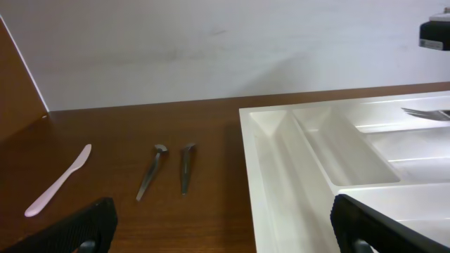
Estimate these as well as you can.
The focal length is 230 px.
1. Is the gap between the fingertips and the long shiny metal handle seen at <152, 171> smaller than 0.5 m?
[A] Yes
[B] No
A
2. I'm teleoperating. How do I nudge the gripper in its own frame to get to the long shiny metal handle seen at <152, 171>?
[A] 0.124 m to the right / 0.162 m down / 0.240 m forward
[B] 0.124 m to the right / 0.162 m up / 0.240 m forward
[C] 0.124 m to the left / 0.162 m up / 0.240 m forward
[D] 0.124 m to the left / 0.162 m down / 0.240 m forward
D
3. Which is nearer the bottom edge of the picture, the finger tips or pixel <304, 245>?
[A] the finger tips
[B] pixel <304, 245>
B
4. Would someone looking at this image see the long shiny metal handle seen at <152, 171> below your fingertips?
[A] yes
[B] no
B
